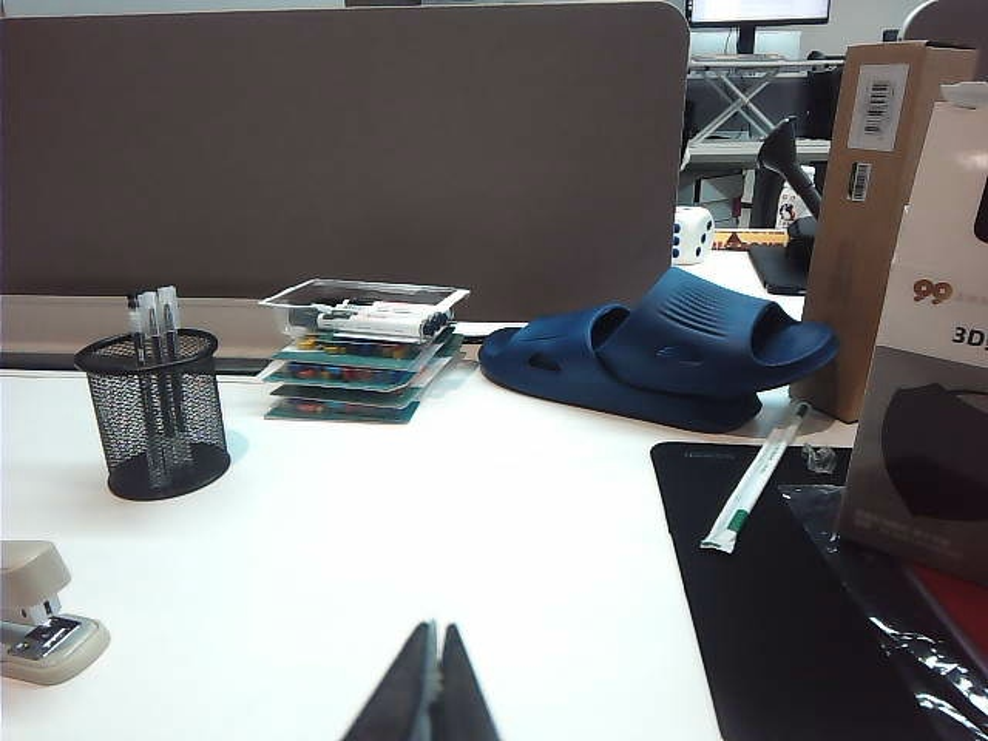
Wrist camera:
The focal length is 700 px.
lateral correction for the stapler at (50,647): left
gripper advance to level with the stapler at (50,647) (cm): 15.5
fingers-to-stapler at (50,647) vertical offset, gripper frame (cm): 21.5 down
